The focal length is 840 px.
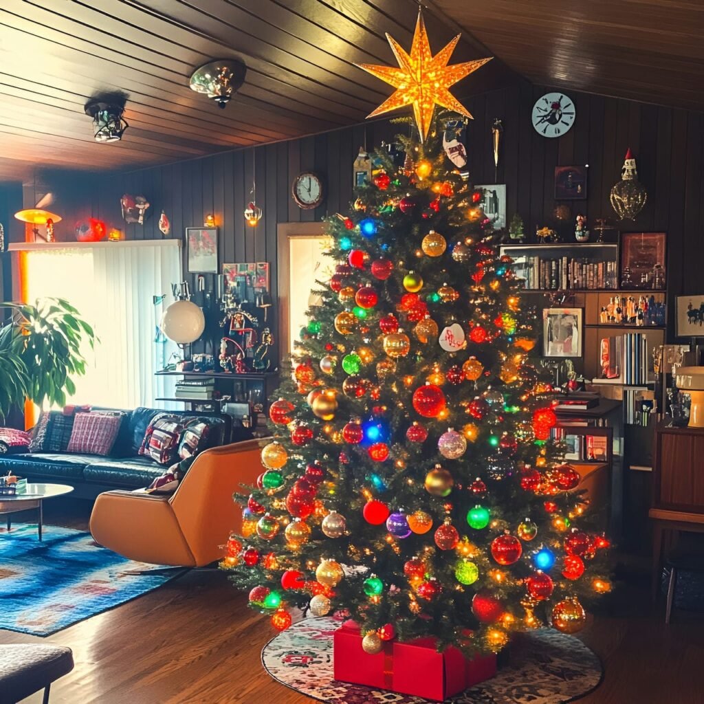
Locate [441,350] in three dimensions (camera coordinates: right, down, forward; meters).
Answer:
(0.34, 0.00, 3.21)

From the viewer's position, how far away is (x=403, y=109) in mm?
6188

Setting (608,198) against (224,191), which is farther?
(224,191)

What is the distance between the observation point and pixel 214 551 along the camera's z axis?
176 inches

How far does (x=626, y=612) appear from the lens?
411cm

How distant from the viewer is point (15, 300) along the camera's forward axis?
8.02m

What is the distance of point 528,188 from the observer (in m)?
5.99

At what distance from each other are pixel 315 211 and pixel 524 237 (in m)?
1.73

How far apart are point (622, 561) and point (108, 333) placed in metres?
4.82

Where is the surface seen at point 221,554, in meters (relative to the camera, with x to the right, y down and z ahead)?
(-0.70, 1.08, 4.49)

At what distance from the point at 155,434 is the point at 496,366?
367cm

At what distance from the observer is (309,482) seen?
3307mm

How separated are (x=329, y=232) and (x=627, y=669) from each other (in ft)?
7.13

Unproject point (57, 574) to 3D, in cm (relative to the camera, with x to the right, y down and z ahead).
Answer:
(-165, 125, 472)

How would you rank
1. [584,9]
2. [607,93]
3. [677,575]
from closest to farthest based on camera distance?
[584,9] → [677,575] → [607,93]

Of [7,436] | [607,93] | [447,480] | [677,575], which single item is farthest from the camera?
[7,436]

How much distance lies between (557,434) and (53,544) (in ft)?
10.8

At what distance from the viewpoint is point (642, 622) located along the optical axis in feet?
13.1

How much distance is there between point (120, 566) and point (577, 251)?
367cm

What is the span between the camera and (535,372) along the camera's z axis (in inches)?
133

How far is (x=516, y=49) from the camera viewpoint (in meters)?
4.85

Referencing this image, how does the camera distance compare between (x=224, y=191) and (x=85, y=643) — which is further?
(x=224, y=191)

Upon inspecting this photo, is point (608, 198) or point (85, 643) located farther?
point (608, 198)
